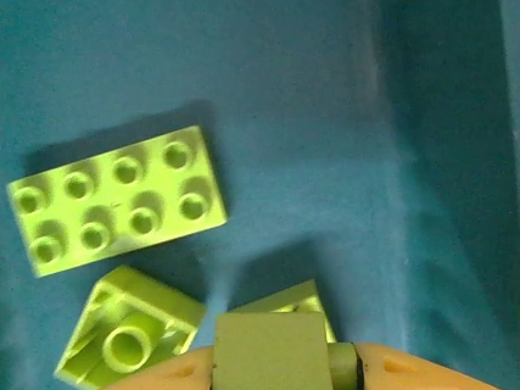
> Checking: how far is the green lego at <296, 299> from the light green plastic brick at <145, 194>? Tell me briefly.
approx 5.6 cm
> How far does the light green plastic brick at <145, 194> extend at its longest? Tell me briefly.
6.4 cm end to end.
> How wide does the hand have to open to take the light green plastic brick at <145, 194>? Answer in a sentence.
It's about 3.1 cm across.
